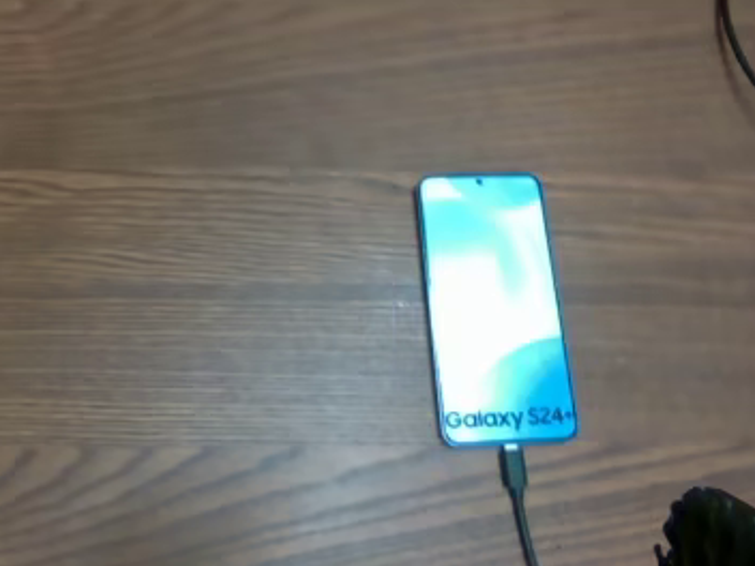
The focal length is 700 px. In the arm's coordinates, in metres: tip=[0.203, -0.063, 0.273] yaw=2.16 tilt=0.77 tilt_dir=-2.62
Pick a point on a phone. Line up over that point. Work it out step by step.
Phone: pixel (500, 367)
Spot straight below the gripper: (248, 513)
Offset right in the image ≈ 0.137 m
Offset up in the image ≈ 0.078 m
Image right, in the arm's axes = (cos(yaw), sin(yaw)) = (cos(2.16), sin(2.16)) = (-0.556, 0.831)
Image up, in the arm's axes = (-sin(yaw), cos(yaw)) = (-0.831, -0.556)
Move = offset right × image right + offset up × image up = 0.137 × (-0.556, 0.831) + 0.078 × (-0.831, -0.556) = (-0.141, 0.070) m
Target = tip + move = (0.203, -0.063) + (-0.141, 0.070) = (0.062, 0.007) m
Length of the move = √((-0.141)² + 0.070²) = 0.157 m
Lined up before the move (within 0.02 m)? 0.157 ≥ 0.02, so no
